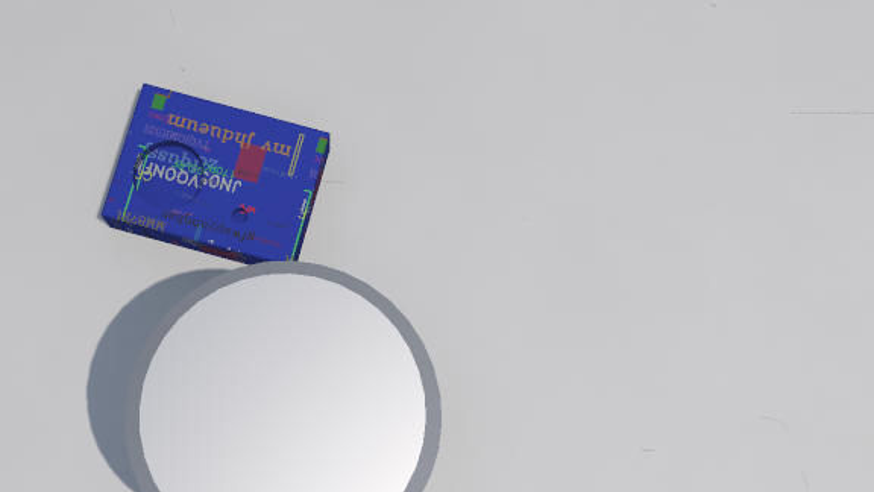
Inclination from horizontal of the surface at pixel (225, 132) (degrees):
0
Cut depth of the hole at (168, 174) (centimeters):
0.6
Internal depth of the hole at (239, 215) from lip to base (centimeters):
0.3
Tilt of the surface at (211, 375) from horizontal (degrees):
0
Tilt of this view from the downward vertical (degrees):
14
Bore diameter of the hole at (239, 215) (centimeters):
0.5
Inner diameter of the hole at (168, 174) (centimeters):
2.3
